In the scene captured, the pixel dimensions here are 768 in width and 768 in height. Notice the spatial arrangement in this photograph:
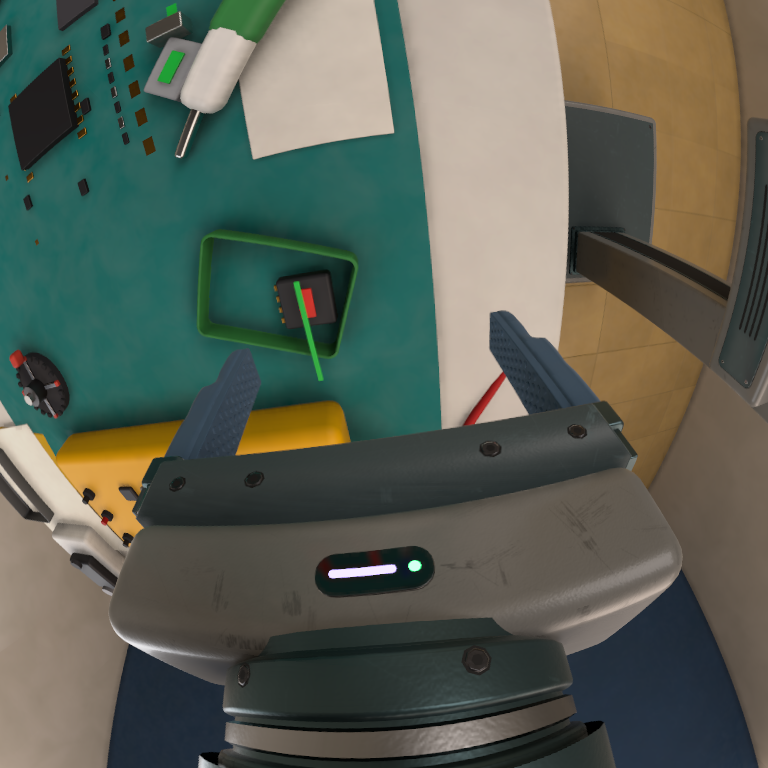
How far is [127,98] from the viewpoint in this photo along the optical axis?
0.630ft

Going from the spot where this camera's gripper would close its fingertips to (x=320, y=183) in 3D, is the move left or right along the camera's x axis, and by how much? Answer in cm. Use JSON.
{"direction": "left", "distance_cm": 4.7}

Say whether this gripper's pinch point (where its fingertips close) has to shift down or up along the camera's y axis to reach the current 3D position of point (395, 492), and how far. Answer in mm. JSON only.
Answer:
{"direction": "down", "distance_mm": 37}

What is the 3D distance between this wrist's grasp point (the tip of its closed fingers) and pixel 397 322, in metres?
0.19

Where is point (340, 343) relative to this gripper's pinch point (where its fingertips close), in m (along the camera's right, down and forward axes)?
(-0.034, -0.021, 0.166)

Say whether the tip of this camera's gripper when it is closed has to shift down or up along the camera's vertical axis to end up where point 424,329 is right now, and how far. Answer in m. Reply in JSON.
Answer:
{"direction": "up", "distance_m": 0.037}

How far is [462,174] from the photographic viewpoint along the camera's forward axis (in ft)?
0.90

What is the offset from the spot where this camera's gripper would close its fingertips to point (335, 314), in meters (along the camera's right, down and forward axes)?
(-0.038, -0.047, 0.161)

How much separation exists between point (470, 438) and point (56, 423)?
60.7 cm

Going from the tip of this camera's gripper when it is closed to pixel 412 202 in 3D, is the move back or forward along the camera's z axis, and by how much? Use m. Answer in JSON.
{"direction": "forward", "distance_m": 0.119}

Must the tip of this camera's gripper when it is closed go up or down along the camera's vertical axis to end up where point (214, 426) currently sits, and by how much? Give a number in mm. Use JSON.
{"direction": "down", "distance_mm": 31}

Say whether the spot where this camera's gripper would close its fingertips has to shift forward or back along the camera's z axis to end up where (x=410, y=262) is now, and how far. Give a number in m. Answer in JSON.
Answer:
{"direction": "forward", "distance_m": 0.150}

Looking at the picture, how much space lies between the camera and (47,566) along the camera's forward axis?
1.14 meters

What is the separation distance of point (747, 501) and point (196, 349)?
2179mm

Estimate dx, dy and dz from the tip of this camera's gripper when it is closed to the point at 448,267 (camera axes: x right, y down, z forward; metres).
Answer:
(0.067, -0.093, 0.161)

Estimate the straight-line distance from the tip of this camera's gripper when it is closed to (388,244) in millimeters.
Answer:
176

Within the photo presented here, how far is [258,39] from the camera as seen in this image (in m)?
0.18

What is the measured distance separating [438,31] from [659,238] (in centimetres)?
131.9

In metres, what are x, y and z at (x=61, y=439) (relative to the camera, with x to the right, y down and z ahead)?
(-0.511, 0.088, 0.403)

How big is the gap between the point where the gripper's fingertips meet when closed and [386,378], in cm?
21.9
